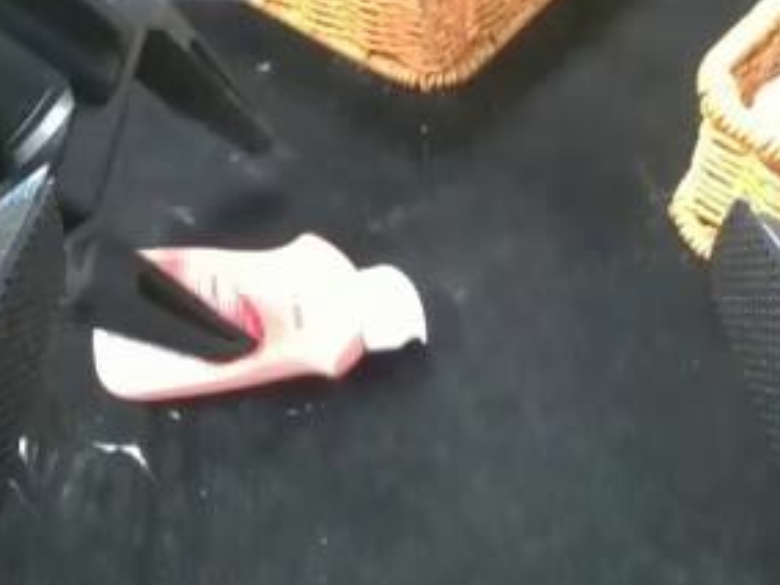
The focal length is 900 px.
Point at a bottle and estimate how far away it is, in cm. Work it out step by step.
Pixel: (322, 311)
Endpoints: (251, 254), (264, 383)
Span in pixels = √((264 - 251)² + (383 - 254)²) = 130 px
Actual span ≈ 4.7 cm
Distance = focal length · actual span / span in pixels = 900 · 4.7 / 130 = 32.5 cm
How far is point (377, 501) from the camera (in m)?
0.29
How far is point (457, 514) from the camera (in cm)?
28.6
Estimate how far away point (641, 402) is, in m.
0.29
